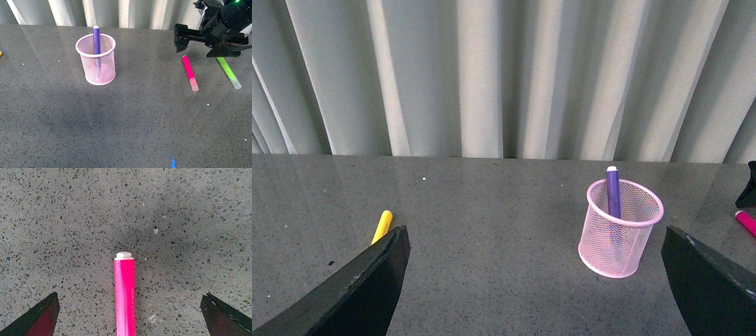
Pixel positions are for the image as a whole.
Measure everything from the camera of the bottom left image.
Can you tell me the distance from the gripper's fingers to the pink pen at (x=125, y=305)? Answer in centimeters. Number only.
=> 3.6
